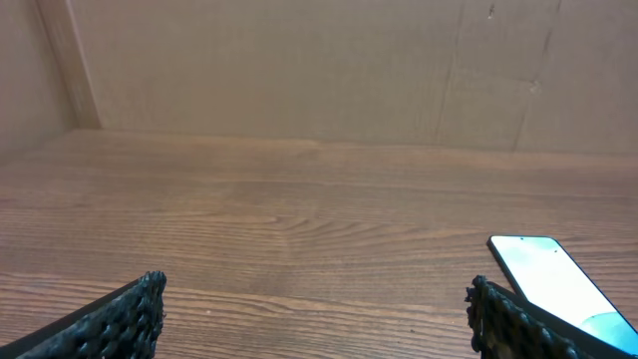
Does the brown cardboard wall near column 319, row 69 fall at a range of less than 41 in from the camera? Yep.
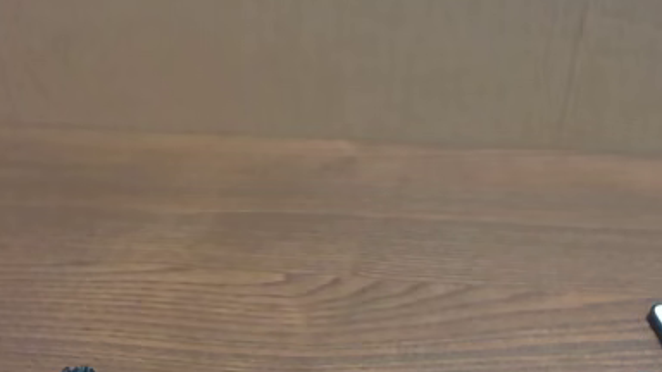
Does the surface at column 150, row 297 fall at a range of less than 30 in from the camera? Yep.
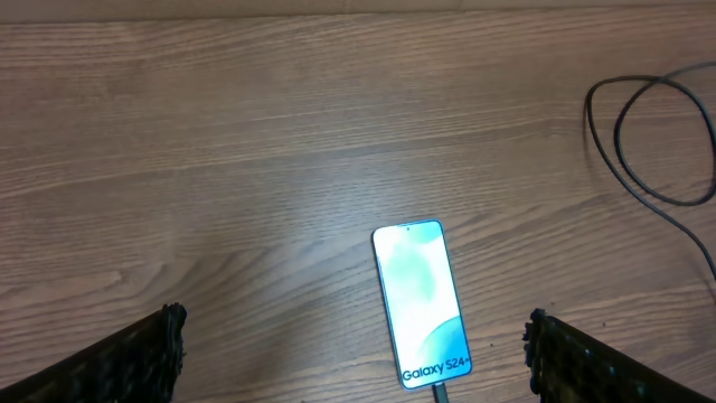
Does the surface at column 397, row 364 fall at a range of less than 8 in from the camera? Nope.
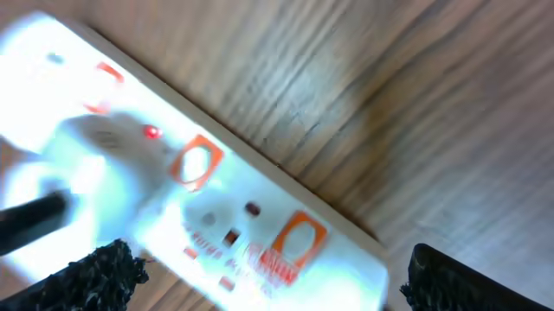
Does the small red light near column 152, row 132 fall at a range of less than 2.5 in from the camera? Nope.
